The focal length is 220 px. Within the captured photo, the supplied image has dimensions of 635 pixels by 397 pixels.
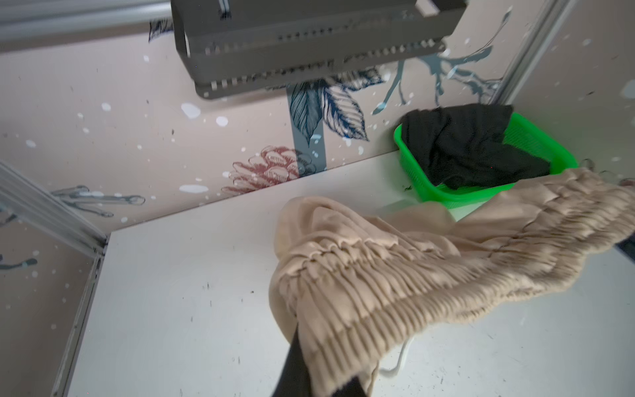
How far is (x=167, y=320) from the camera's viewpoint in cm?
44.2

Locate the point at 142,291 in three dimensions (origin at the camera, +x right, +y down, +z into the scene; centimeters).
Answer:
(-37.1, 19.7, 47.7)

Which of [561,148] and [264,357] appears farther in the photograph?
[561,148]

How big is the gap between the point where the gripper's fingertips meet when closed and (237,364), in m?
0.403

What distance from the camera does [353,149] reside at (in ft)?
2.208

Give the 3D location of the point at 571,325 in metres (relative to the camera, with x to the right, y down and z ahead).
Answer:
(0.468, 0.227, 0.409)

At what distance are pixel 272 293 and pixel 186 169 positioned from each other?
54.2 centimetres

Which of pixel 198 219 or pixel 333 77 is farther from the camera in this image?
pixel 198 219

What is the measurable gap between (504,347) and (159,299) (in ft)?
2.181

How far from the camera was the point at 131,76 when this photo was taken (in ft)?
1.267

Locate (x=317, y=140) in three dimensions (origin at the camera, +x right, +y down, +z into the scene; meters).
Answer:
(0.004, -0.136, 0.611)

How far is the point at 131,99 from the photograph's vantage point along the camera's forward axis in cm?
40.9

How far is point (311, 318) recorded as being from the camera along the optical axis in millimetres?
75

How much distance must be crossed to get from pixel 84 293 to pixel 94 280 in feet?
0.095

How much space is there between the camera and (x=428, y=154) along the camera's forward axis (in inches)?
23.18

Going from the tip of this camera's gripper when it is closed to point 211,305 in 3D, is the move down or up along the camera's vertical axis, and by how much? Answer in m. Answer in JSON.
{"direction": "down", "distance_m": 0.162}

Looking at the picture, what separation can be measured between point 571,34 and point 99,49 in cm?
96.1

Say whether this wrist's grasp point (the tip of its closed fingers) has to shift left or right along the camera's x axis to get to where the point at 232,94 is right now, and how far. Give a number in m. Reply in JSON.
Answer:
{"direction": "left", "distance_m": 0.114}

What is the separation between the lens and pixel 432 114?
621 mm

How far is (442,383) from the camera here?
0.368 meters

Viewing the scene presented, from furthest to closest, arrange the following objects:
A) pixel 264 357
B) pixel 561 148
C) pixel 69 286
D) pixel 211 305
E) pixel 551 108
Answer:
pixel 551 108, pixel 561 148, pixel 69 286, pixel 211 305, pixel 264 357

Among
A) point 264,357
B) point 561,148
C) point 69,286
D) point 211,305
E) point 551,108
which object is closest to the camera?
point 264,357

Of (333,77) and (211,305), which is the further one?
(333,77)

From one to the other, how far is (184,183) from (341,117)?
43.2 cm

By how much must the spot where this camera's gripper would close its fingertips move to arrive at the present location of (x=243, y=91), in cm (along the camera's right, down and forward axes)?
(-9.9, -18.2, 21.4)

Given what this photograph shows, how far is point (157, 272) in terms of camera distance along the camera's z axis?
500 millimetres

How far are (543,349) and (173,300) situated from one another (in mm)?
700
